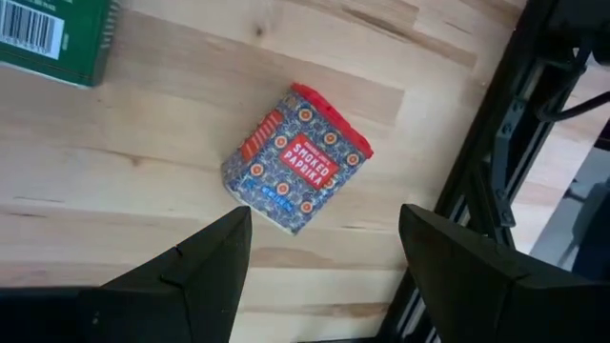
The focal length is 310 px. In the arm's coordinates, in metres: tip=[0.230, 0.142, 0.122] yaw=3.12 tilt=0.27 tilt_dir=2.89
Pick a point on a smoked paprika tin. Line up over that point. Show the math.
Smoked paprika tin: pixel (296, 169)
Spot straight below the gripper: (282, 140)
Gap right in the image ≈ 0.008 m
Gap up in the image ≈ -0.020 m
Image right, in the arm's axes = (cos(yaw), sin(yaw)) = (cos(3.12), sin(3.12)) = (-1.000, 0.022)
Image up, in the arm's axes = (-sin(yaw), cos(yaw)) = (-0.022, -1.000)
Move = gap right × image right + gap up × image up = 0.008 × (-1.000, 0.022) + (-0.020) × (-0.022, -1.000) = (-0.008, 0.020) m
Goal = tip + move = (0.230, 0.142) + (-0.008, 0.020) = (0.222, 0.162) m
Distance to move = √((-0.008)² + 0.020²) = 0.022 m
Lined up to begin with (within 0.02 m)? 0.022 ≥ 0.02, so no
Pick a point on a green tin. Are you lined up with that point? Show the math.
Green tin: pixel (52, 33)
Spot straight below the gripper: (282, 140)
Gap right in the image ≈ -0.108 m
Gap up in the image ≈ 0.060 m
Image right, in the arm's axes = (cos(yaw), sin(yaw)) = (cos(3.12), sin(3.12)) = (-1.000, 0.022)
Image up, in the arm's axes = (-sin(yaw), cos(yaw)) = (-0.022, -1.000)
Move = gap right × image right + gap up × image up = -0.108 × (-1.000, 0.022) + 0.060 × (-0.022, -1.000) = (0.107, -0.062) m
Goal = tip + move = (0.230, 0.142) + (0.107, -0.062) = (0.337, 0.080) m
Distance to move = √(0.107² + (-0.062)²) = 0.124 m
Lined up (within 0.02 m)? 0.124 ≥ 0.02, so no
